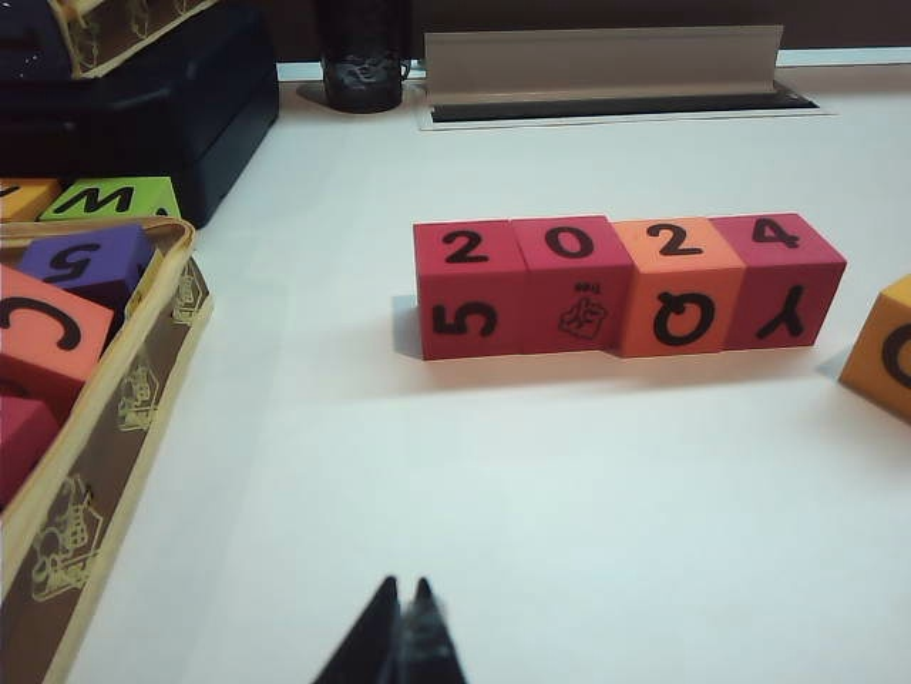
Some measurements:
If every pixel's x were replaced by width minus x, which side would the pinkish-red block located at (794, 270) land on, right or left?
left

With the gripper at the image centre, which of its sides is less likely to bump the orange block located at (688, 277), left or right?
left

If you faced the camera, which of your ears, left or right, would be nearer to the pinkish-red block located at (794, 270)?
left

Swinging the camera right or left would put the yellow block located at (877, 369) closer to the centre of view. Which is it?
right

